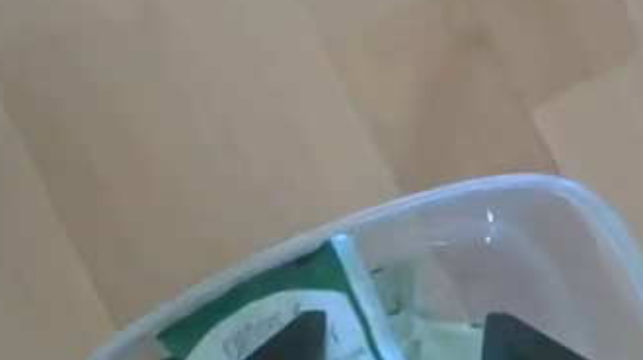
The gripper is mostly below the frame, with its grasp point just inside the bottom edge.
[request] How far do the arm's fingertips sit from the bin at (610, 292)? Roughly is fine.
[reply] roughly 0.11 metres
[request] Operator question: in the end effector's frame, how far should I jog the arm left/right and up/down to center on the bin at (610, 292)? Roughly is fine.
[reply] right: 0.07 metres; down: 0.03 metres
